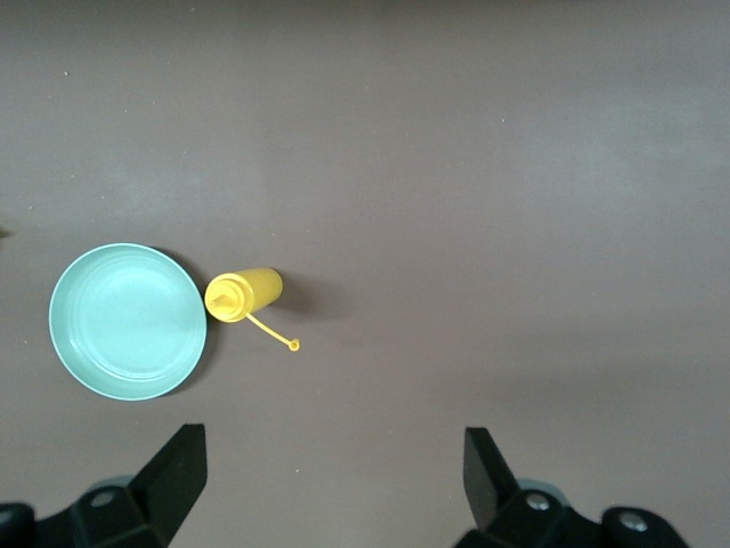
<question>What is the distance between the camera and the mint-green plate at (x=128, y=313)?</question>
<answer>56.5 centimetres</answer>
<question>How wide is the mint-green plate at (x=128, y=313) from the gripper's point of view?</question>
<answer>19.7 centimetres</answer>
